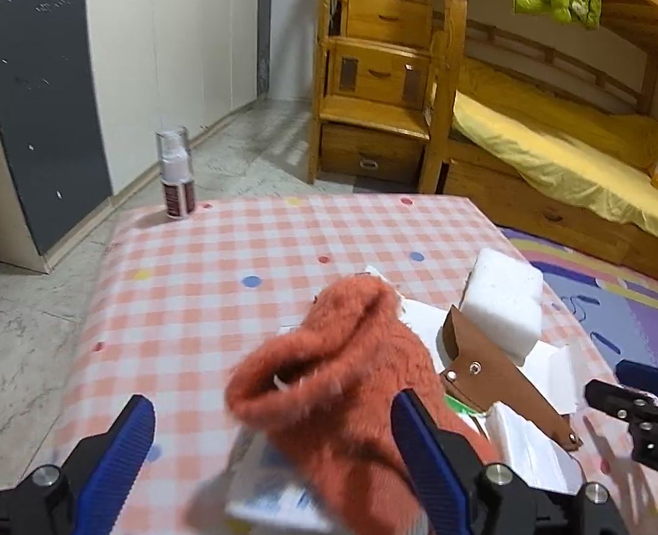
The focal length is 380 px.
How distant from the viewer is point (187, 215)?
0.38 meters

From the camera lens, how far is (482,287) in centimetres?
28.8

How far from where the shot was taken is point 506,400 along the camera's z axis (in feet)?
0.75

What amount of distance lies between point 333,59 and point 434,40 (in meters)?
0.68

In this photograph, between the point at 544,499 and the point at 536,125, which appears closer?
the point at 544,499

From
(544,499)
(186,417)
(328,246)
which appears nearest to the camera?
(544,499)

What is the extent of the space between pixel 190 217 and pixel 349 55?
53.83 inches

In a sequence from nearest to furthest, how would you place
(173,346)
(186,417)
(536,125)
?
1. (186,417)
2. (173,346)
3. (536,125)

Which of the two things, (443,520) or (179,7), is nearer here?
(443,520)

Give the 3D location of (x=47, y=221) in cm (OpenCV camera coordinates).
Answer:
(-77.7, -15.4, 83.8)

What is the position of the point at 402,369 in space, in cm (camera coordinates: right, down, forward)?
(3.1, 4.1, 14.9)

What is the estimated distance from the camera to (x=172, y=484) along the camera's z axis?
0.539 feet

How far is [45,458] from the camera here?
48.4 cm

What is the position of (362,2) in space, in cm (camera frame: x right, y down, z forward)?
(22.3, -134.0, 155.7)

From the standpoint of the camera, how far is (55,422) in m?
0.55

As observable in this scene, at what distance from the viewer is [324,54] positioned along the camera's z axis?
3.795 ft

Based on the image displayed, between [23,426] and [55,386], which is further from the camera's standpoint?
[55,386]

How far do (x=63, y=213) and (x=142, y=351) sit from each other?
954mm

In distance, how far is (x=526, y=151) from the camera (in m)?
1.17

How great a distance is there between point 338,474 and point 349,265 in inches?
8.98

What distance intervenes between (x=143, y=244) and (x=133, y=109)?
1087mm

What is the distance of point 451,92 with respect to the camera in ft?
3.75

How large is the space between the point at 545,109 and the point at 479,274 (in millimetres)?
2219
